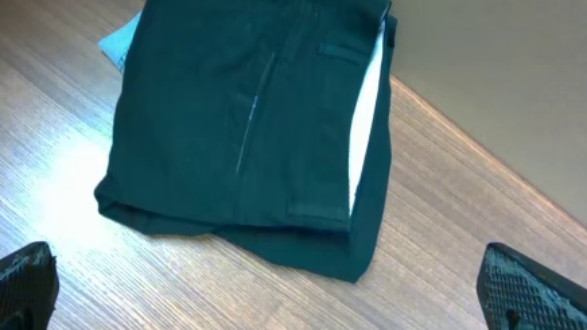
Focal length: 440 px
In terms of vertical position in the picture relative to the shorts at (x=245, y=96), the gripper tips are further down.
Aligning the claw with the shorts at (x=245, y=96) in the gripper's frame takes 2.4 centimetres to the left and 9.4 centimetres down.
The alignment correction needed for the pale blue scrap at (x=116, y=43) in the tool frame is 16.2 centimetres to the left and 6.7 centimetres down.
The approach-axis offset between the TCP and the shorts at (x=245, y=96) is 29.8 centimetres.
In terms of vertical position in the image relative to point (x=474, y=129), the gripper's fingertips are further down.
